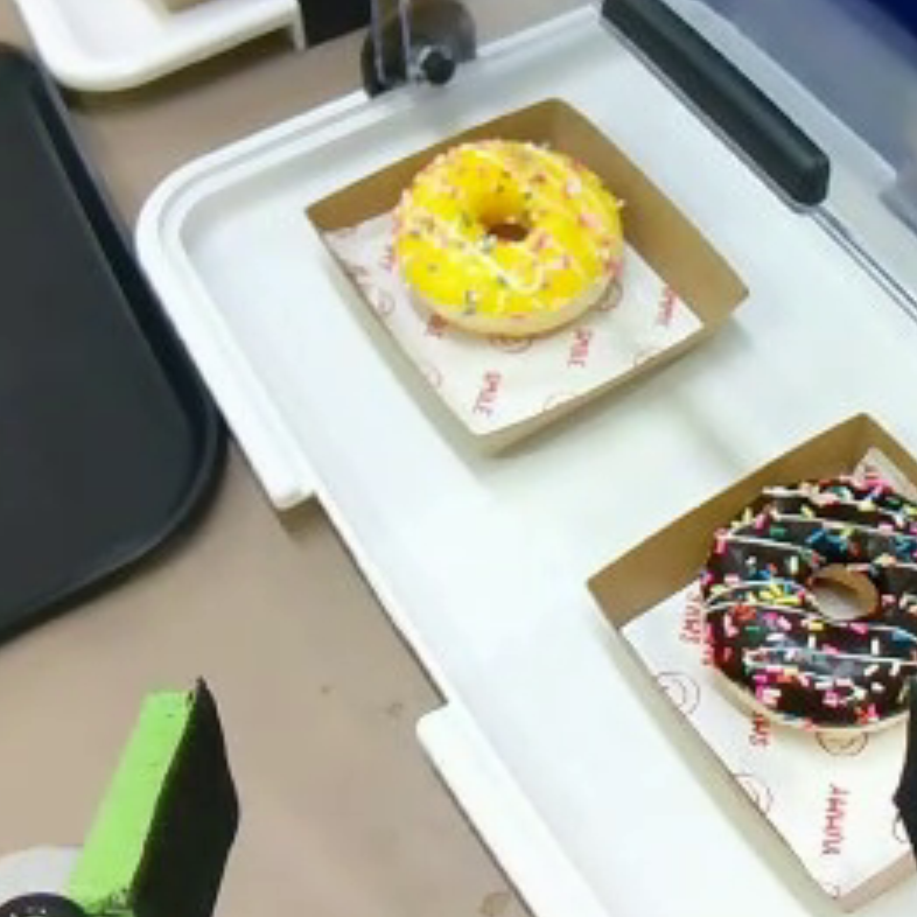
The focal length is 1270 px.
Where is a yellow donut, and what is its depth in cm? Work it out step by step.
Position in the image: (509, 229)
Edge pixels: (397, 238), (621, 238)
Span in pixels = 621 - 397 = 224 px
Physical span ≈ 9.2 cm
Depth = focal length · physical span / span in pixels = 1270 · 9.2 / 224 = 52.2 cm
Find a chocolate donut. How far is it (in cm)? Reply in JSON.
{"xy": [848, 537], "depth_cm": 42.6}
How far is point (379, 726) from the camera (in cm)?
41.9
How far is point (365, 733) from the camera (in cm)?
41.6
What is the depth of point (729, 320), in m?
0.532
